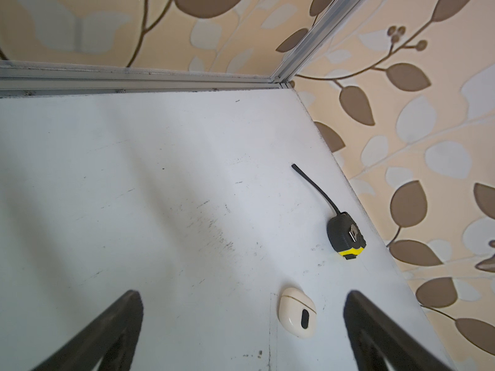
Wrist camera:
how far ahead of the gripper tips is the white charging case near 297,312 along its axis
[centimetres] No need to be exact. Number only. 9
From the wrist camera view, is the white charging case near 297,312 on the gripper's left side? No
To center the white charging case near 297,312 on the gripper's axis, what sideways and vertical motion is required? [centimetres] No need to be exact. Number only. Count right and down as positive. [6, 15]
